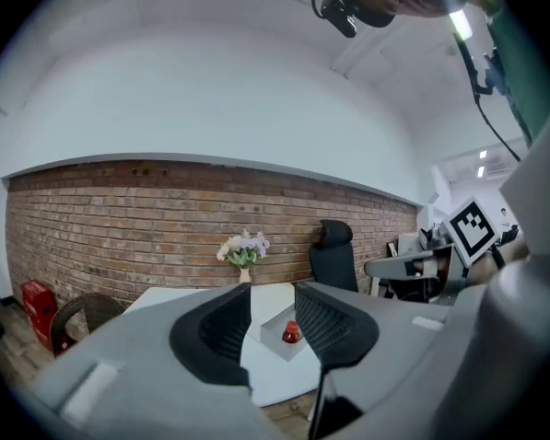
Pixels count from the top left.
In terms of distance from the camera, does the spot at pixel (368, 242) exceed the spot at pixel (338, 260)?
yes
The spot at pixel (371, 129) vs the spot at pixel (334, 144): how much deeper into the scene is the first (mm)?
214 millimeters
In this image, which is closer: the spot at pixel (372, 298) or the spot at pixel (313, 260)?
the spot at pixel (372, 298)
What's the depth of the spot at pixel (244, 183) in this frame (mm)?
772 millimeters
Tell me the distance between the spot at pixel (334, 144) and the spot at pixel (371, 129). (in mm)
696 millimeters
